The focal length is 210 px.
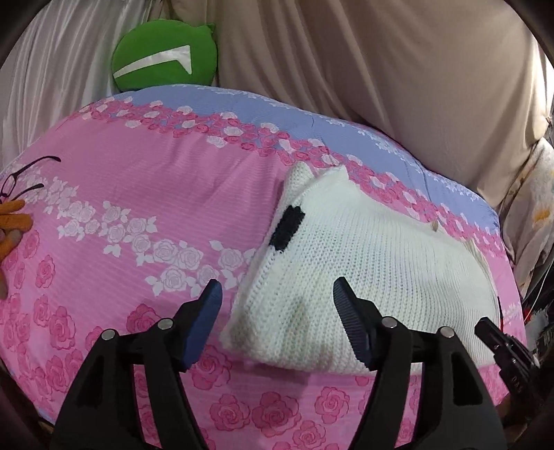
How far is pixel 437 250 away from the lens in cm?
23.9

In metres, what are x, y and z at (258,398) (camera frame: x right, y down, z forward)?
(-0.014, 0.131, 0.122)

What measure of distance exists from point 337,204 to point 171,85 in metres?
0.550

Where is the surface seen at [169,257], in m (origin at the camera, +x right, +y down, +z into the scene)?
(-0.100, 0.029, 0.179)

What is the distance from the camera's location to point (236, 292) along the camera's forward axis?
17.8 centimetres

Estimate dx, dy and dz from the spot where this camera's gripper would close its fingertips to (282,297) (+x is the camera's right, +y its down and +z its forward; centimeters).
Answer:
(0.4, 1.7, 1.5)

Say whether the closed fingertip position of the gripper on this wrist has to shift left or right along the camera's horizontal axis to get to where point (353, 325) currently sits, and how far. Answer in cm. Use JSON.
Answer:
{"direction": "right", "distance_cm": 3.5}

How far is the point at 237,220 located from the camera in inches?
8.98

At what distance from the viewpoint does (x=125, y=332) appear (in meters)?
0.123

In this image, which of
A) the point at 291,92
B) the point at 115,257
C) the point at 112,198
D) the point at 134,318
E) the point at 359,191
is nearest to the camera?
the point at 134,318

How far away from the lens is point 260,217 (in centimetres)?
23.7

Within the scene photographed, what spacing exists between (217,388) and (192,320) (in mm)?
94

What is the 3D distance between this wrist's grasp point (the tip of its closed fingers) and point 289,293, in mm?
26

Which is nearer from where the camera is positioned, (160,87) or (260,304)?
(260,304)

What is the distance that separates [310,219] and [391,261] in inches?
3.97

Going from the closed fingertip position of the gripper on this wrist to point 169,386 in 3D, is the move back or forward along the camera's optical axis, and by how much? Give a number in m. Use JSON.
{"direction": "back", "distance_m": 0.087}

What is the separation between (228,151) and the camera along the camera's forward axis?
0.309 metres

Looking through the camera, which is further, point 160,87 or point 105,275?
point 160,87

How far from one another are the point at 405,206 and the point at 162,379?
43.1 centimetres

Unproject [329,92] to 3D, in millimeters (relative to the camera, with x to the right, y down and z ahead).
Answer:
(159, -400, 540)

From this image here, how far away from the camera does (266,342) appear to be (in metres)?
0.124

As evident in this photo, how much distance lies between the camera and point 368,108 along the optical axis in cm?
52.7

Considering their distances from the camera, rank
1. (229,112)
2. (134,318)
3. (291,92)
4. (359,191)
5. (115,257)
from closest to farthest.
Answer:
(134,318) → (115,257) → (359,191) → (229,112) → (291,92)

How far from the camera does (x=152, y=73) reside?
1.382 feet

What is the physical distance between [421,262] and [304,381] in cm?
19.2

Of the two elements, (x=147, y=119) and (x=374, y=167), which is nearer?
(x=147, y=119)

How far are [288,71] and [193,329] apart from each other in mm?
665
